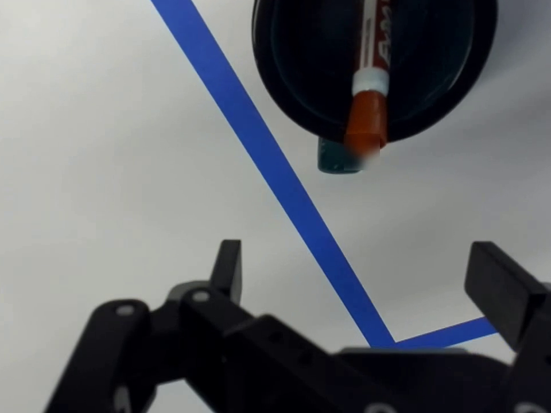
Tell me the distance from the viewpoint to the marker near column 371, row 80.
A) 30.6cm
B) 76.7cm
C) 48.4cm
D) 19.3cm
D

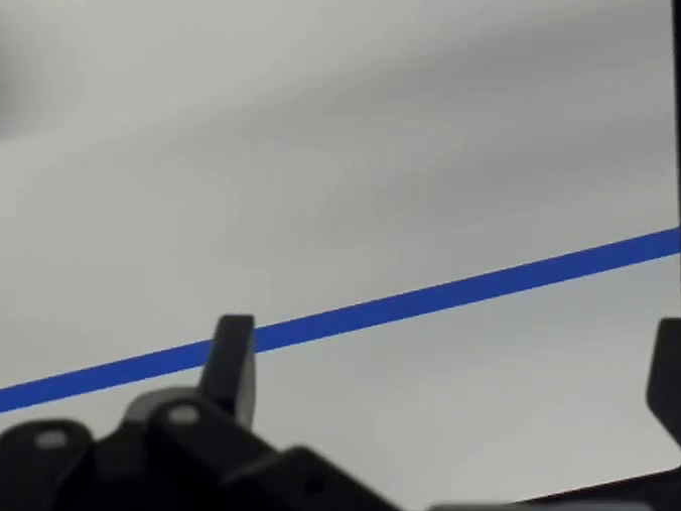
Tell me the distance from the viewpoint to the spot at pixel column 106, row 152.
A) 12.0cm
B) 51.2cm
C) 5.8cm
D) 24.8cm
B

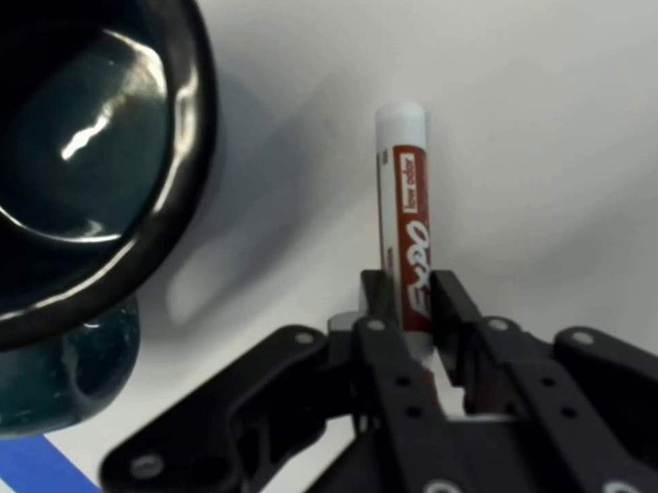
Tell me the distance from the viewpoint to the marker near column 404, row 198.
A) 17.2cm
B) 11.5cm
A

